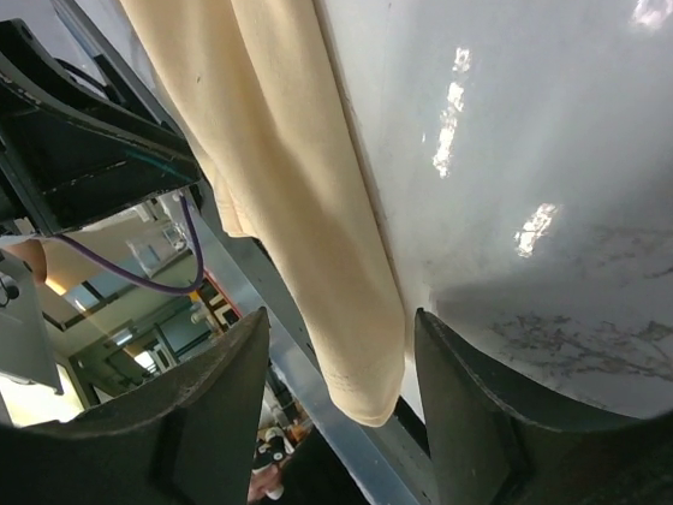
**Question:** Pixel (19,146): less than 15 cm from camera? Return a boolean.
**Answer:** false

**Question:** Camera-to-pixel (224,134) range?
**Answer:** 13.1 cm

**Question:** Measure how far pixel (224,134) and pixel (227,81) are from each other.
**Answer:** 1.4 cm

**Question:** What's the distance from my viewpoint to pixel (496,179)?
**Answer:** 9.1 cm

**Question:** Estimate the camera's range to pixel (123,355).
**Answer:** 512.4 cm

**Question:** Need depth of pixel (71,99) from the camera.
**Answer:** 27.3 cm

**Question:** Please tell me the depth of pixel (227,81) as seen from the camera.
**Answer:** 12.7 cm

